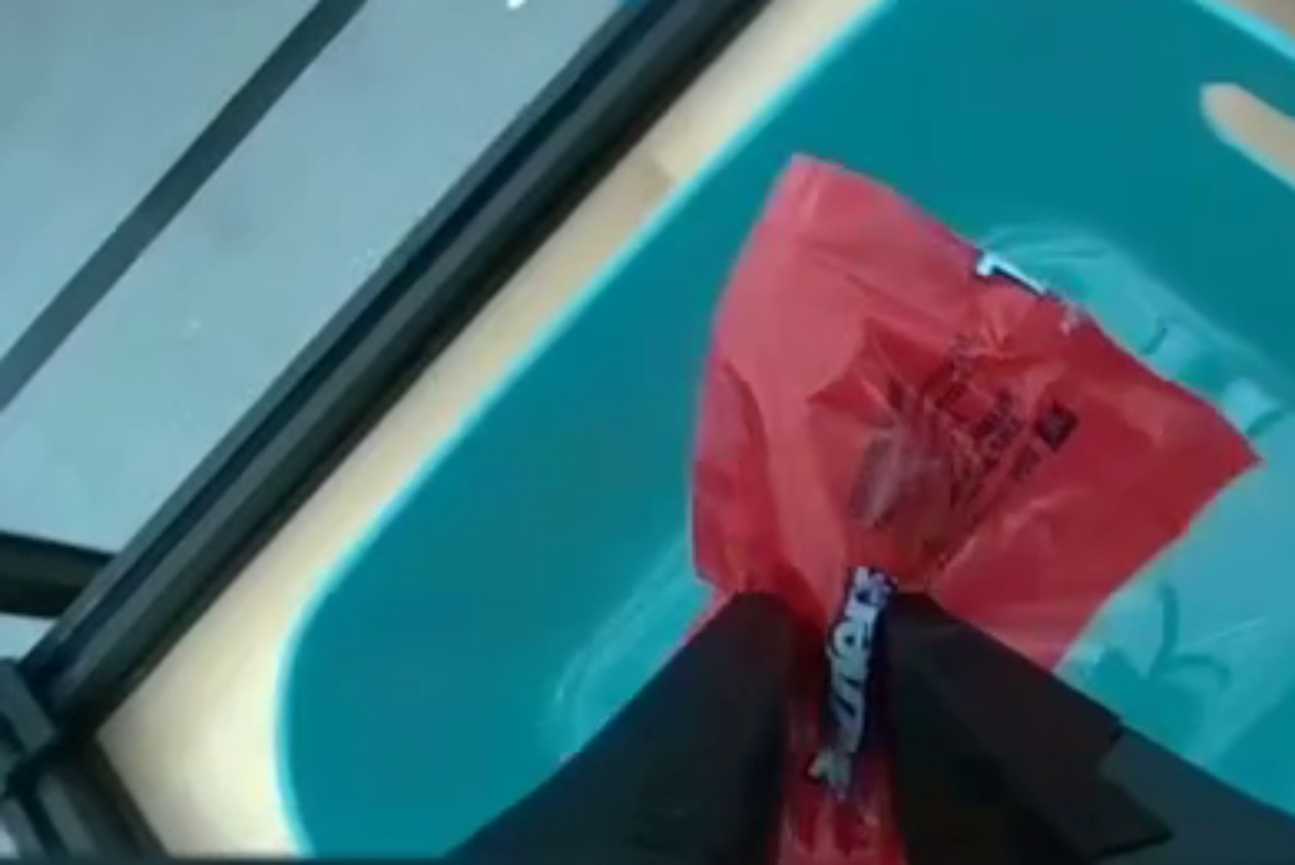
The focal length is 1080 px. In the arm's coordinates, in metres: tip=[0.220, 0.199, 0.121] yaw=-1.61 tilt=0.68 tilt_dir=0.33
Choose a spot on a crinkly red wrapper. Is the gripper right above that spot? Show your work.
Crinkly red wrapper: at (955, 449)
Where the gripper would land: (846, 647)
Error right in the image ~ 0.012 m
Error up in the image ~ 0.019 m
Image right, in the arm's axes = (cos(yaw), sin(yaw)) = (cos(-1.61), sin(-1.61)) = (-0.039, -0.999)
Image up, in the arm's axes = (-sin(yaw), cos(yaw)) = (0.999, -0.039)
Move = error right * image right + error up * image up = 0.012 * (-0.039, -0.999) + 0.019 * (0.999, -0.039) = (0.019, -0.013) m
Target = tip + move = (0.220, 0.199) + (0.019, -0.013) = (0.239, 0.186) m
Distance to move = sqrt(0.019**2 + (-0.013)**2) = 0.023 m
Lined up (within 0.02 m)? 0.023 >= 0.02, so no
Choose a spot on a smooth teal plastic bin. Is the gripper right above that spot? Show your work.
Smooth teal plastic bin: at (508, 568)
Where the gripper would land: (846, 647)
Error right in the image ~ -0.087 m
Error up in the image ~ 0.028 m
Image right, in the arm's axes = (cos(yaw), sin(yaw)) = (cos(-1.61), sin(-1.61)) = (-0.039, -0.999)
Image up, in the arm's axes = (-sin(yaw), cos(yaw)) = (0.999, -0.039)
Move = error right * image right + error up * image up = -0.087 * (-0.039, -0.999) + 0.028 * (0.999, -0.039) = (0.031, 0.086) m
Target = tip + move = (0.220, 0.199) + (0.031, 0.086) = (0.251, 0.285) m
Distance to move = sqrt(0.031**2 + 0.086**2) = 0.091 m
Lined up (within 0.02 m)? 0.091 >= 0.02, so no
